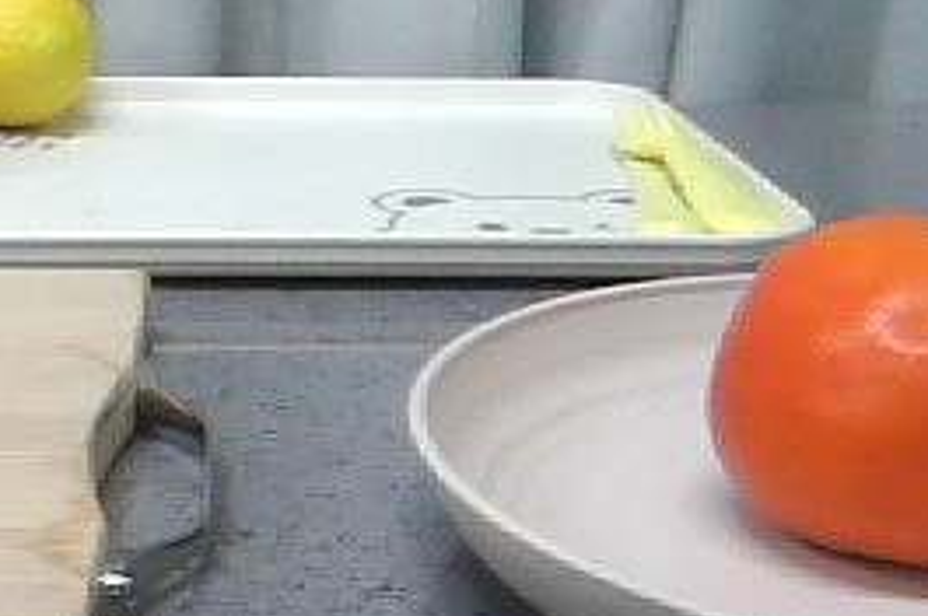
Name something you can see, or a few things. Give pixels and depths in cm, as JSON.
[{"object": "orange mandarin", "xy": [898, 386], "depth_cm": 28.0}, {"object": "beige round plate", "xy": [572, 442], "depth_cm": 36.3}]
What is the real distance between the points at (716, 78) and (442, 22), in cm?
12.5
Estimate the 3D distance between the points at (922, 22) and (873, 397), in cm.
61.5
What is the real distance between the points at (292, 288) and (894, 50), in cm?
47.4
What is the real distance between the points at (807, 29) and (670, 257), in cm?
36.6
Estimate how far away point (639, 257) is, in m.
0.48
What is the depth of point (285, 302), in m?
0.49
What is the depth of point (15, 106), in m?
0.66
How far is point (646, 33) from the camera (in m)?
0.75
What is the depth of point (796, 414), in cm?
28.9
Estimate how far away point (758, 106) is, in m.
0.77
